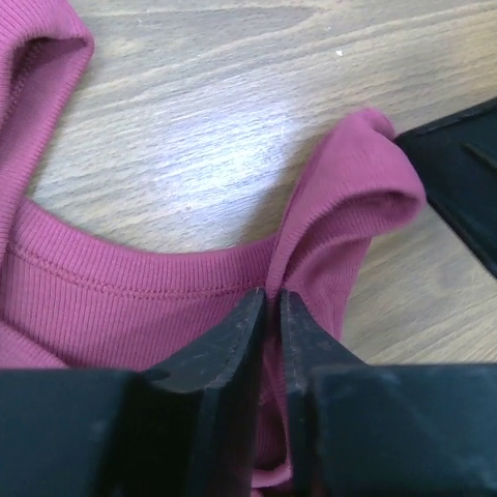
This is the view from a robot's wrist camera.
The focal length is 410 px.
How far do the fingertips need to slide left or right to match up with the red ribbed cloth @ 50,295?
76 mm to the left.

